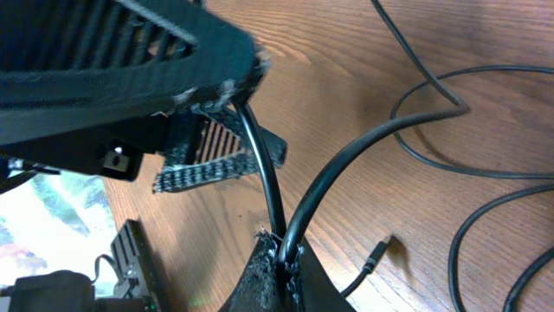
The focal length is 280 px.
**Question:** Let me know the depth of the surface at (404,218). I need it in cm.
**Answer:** Depth: 24.4 cm.

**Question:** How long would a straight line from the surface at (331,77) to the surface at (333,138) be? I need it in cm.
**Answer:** Estimated: 8.9 cm.

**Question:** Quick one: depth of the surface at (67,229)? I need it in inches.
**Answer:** Close to 31.3 in.

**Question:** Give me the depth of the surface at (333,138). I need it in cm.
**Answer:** Its depth is about 32.3 cm.

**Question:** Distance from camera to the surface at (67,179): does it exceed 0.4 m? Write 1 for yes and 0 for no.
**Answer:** 1

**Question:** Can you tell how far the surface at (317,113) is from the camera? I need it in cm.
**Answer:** About 35.3 cm from the camera.

